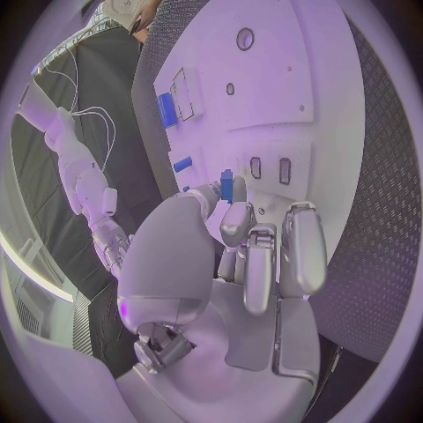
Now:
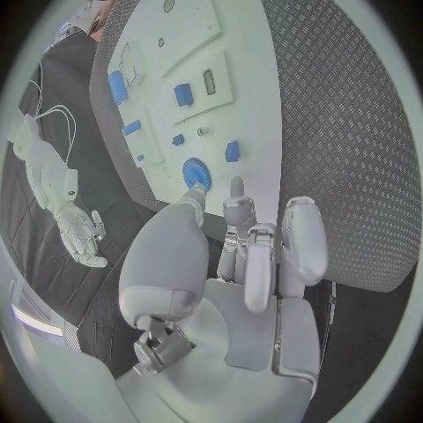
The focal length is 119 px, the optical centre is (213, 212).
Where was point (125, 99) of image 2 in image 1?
[175, 126]
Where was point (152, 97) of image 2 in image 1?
[209, 142]
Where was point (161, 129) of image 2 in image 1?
[216, 178]
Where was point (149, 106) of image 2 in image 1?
[204, 149]
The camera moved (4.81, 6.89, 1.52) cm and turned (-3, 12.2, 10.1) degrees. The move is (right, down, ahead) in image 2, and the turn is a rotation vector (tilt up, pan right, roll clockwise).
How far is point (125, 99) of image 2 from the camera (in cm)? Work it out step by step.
In image 1: (175, 126)
Lens distortion: too large to triangulate
Estimated depth: about 18.6 cm
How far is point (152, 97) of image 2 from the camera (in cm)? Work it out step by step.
In image 1: (209, 142)
Lens distortion: too large to triangulate
Estimated depth: about 15.9 cm
